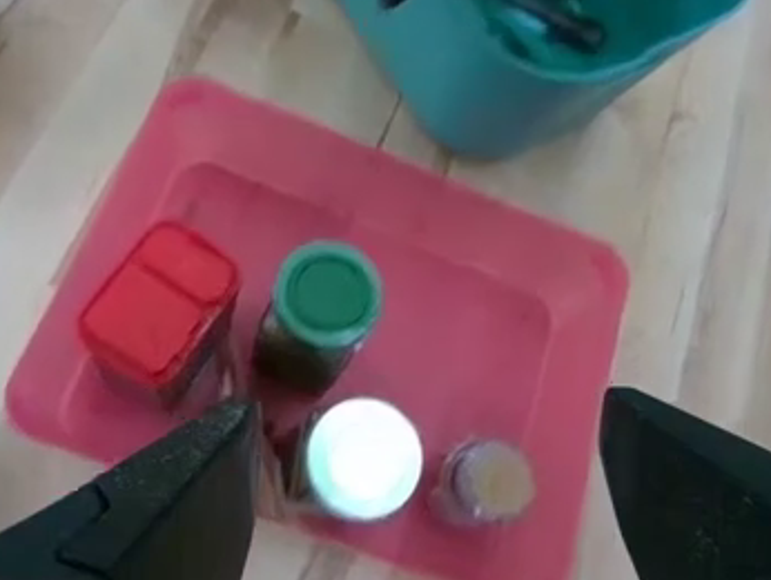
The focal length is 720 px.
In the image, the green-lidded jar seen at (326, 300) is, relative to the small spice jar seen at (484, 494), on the left.
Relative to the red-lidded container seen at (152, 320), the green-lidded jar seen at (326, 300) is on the right in the image.
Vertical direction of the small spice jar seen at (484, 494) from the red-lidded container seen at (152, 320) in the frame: down
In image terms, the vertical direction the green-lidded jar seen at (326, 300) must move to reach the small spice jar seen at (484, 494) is down.
